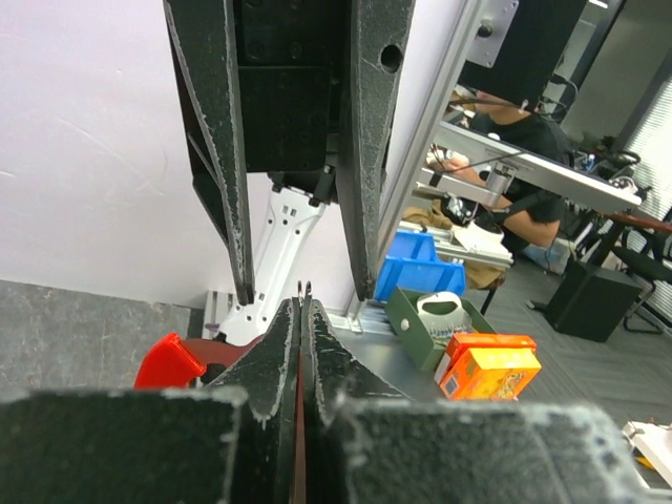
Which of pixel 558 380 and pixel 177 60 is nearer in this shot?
pixel 177 60

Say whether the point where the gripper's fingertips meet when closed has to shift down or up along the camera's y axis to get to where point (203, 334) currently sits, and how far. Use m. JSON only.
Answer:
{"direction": "down", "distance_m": 0.122}

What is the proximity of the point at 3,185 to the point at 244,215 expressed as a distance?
75.8cm

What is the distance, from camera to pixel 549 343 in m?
2.826

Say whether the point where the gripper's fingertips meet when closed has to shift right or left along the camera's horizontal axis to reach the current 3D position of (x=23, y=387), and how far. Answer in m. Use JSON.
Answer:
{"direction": "left", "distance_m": 0.395}

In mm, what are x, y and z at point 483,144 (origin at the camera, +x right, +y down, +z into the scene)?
(282, -208, 892)

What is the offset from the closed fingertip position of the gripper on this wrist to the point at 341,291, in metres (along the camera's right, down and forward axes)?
(0.021, 0.060, 0.769)

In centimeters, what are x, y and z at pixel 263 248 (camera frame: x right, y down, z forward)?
(-8.7, -0.4, 53.0)

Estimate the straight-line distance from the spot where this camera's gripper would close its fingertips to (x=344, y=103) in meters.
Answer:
0.079

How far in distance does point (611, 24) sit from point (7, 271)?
16.845 ft

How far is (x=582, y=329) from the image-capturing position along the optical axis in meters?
3.045

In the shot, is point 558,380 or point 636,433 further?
point 558,380

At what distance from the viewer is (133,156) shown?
71.7 centimetres

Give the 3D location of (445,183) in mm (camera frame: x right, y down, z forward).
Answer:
(220, -140, 937)

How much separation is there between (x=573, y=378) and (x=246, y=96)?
2.824m

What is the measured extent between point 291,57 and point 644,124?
5.092 metres

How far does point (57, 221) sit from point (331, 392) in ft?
2.699

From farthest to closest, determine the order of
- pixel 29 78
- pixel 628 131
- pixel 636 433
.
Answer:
1. pixel 628 131
2. pixel 636 433
3. pixel 29 78

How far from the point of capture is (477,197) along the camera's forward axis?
94.3cm

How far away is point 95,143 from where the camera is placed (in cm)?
69.6

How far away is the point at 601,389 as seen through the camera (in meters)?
2.539

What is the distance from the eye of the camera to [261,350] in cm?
9.9

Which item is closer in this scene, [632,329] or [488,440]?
[488,440]

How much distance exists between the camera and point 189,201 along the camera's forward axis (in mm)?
771

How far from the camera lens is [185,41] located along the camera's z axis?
0.468ft

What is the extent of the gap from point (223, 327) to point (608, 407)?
250.4cm

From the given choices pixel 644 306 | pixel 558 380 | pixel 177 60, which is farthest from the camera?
pixel 644 306
